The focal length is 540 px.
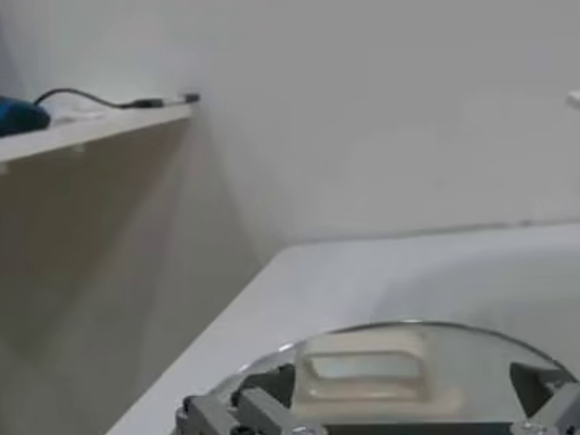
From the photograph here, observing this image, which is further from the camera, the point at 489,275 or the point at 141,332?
the point at 141,332

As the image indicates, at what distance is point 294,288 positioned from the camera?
1.990 feet

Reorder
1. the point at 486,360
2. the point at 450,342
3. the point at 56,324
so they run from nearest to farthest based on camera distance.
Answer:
1. the point at 486,360
2. the point at 450,342
3. the point at 56,324

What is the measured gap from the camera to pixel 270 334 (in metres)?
0.511

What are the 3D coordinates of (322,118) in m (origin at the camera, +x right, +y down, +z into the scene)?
(0.044, -0.127, 0.705)

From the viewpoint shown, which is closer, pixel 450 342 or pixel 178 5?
pixel 450 342

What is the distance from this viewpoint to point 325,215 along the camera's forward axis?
2.425ft

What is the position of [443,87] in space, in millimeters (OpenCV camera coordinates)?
(188, -159, 644)

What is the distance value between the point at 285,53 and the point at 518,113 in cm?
30.1

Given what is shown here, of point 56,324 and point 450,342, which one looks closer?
point 450,342

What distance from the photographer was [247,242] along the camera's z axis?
788mm

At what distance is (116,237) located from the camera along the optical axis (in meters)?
0.855

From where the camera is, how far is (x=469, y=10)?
0.610 metres

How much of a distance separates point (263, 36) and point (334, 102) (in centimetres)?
12.0

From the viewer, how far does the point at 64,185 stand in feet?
2.815

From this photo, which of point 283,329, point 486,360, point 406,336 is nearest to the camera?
point 406,336

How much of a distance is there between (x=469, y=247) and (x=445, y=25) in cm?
26.4

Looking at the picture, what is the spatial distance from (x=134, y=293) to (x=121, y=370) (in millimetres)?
148

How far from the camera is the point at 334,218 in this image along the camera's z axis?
2.415 ft

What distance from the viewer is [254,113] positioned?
0.735 metres

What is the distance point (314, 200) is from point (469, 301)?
30.4 centimetres

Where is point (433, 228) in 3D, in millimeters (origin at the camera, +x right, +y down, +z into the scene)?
(190, 14, 693)

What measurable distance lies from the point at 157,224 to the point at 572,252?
0.572m
